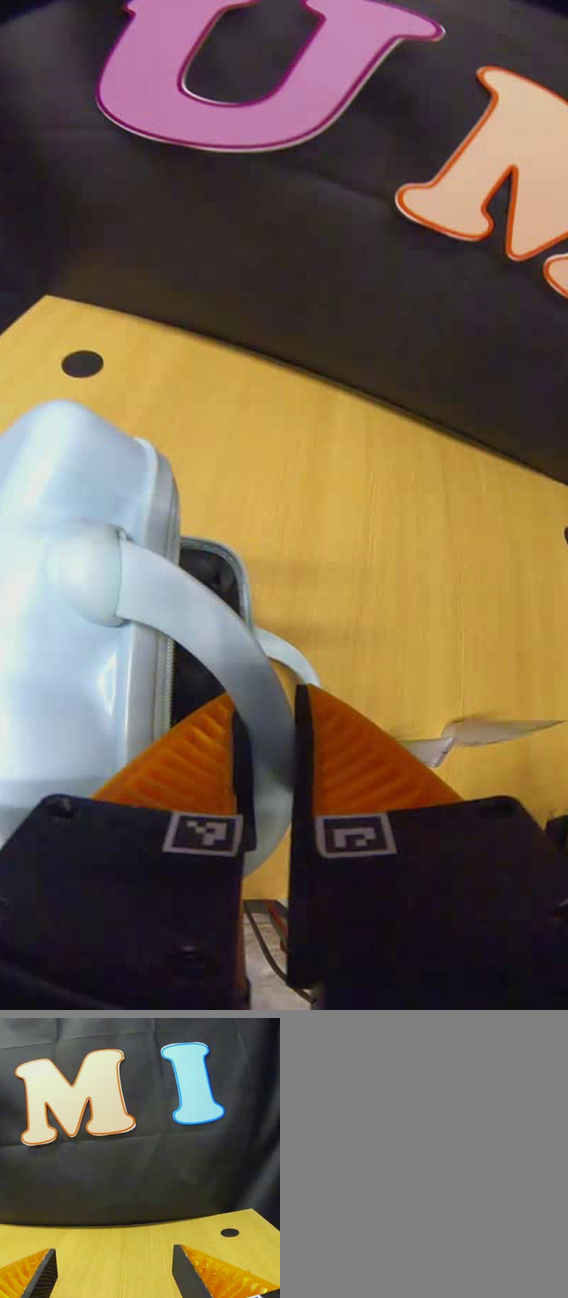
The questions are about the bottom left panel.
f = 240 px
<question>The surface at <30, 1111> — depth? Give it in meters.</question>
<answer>0.685 m</answer>
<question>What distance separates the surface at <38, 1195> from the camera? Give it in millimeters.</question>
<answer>729 mm</answer>
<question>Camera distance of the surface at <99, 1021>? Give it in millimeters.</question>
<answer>695 mm</answer>
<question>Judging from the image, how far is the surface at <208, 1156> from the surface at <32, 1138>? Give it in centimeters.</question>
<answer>57.1 cm</answer>
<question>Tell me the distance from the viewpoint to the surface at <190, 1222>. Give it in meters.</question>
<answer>0.764 m</answer>
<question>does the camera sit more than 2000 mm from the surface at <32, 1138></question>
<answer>nope</answer>
